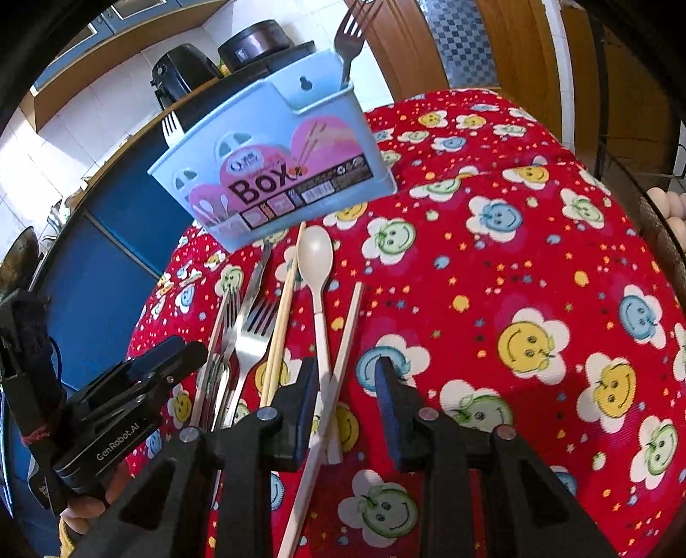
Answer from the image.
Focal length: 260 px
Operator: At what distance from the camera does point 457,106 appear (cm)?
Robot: 25.8 cm
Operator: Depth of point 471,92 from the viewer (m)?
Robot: 0.267 m
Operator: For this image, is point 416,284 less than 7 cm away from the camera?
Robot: No
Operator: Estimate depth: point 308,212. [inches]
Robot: 8.8 in
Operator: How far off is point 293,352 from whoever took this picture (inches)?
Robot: 6.5 in
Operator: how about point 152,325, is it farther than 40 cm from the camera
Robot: No
